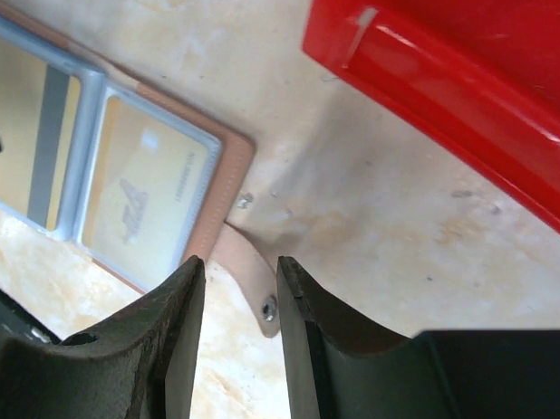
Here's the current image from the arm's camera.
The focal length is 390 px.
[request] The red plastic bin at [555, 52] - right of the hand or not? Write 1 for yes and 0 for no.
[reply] 1
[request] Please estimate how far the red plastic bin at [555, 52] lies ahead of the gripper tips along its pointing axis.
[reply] 0.032 metres
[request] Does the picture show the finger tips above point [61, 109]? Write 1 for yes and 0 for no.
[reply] 0
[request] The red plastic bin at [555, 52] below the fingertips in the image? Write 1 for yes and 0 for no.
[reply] 0
